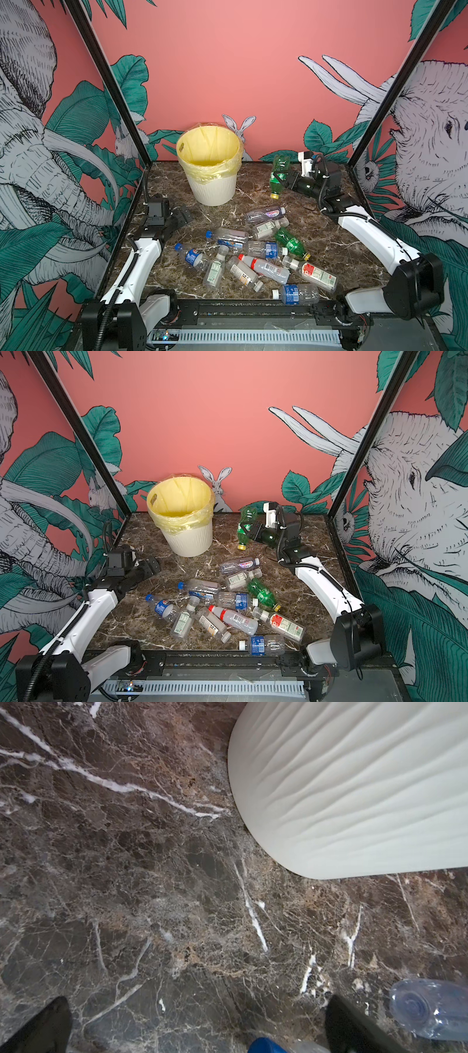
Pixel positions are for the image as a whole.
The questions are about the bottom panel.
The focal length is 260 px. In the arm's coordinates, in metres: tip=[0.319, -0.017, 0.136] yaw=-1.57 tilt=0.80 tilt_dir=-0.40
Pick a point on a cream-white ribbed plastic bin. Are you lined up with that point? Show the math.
Cream-white ribbed plastic bin: at (394, 758)
Going straight down, the gripper lands at: (134, 969)
Error right in the image ≈ 0.101 m
Error up in the image ≈ 0.107 m
Image right, in the arm's axes = (cos(yaw), sin(yaw)) = (cos(-1.57), sin(-1.57)) = (0.001, -1.000)
Image up, in the arm's axes = (-sin(yaw), cos(yaw)) = (1.000, 0.001)
Move = error right × image right + error up × image up = 0.101 × (0.001, -1.000) + 0.107 × (1.000, 0.001) = (0.107, -0.101) m
New position = tip + move = (0.319, -0.017) + (0.107, -0.101) = (0.426, -0.118) m
Distance to move = √(0.107² + (-0.101)²) = 0.147 m
Lined up (within 0.02 m)? 0.147 ≥ 0.02, so no
